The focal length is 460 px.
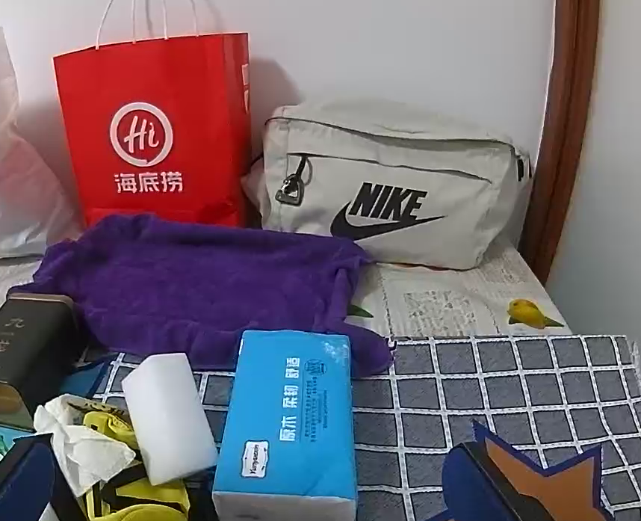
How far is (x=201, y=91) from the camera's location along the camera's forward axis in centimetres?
50.5

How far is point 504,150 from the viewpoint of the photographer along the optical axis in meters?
0.58

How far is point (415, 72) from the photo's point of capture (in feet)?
2.10

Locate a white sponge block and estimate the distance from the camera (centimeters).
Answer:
(169, 416), 27.1 centimeters

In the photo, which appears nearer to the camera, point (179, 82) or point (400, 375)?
point (400, 375)

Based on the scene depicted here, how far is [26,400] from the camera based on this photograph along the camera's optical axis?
303 mm

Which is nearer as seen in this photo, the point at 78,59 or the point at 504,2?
the point at 78,59

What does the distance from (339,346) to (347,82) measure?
43.5 centimetres

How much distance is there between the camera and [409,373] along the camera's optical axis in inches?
16.20

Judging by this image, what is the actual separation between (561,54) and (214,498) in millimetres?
741

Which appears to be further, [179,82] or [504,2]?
[504,2]

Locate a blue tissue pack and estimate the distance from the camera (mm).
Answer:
[292, 424], 286 mm

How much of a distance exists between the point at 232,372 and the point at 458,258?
1.103 ft

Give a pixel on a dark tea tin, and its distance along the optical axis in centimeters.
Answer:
(23,356), 31.4 centimeters

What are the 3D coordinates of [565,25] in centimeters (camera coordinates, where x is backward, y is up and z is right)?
(-57.5, 36.8, 39.0)

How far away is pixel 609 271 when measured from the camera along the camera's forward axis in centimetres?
60.2

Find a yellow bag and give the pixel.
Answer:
(143, 513)

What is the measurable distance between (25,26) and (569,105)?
0.84 meters

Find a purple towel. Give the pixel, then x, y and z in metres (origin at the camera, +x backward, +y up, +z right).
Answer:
[210,282], at (-0.520, -0.024, -0.126)

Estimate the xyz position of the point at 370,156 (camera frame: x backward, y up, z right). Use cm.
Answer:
(-55.8, 12.8, 6.4)

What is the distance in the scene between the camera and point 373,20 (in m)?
0.60

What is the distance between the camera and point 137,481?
26.5 centimetres
